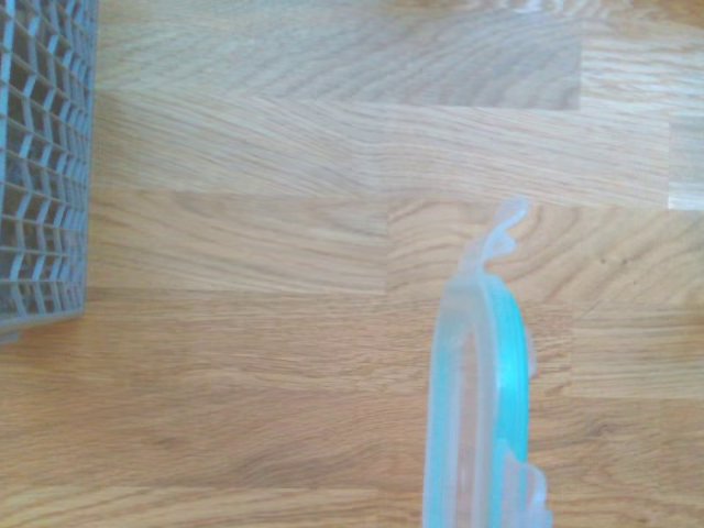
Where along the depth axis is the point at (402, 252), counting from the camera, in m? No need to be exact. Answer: 0.35 m.
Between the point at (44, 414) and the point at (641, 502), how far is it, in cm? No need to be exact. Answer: 31 cm.
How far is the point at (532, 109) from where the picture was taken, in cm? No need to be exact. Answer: 35 cm.
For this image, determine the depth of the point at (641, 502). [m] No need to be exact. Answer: 0.35 m.
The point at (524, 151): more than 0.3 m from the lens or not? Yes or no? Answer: Yes.
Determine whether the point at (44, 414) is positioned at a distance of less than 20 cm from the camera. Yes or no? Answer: No.
